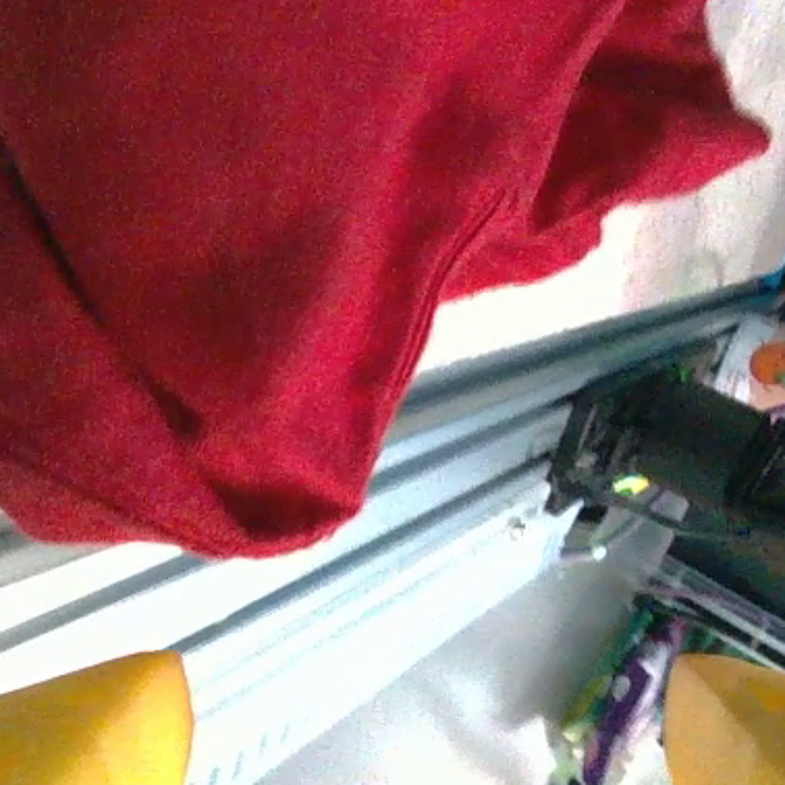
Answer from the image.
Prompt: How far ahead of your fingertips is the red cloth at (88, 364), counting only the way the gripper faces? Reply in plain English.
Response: 2.3 centimetres more.

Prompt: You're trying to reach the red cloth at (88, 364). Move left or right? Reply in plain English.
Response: For the red cloth at (88, 364), it's left.

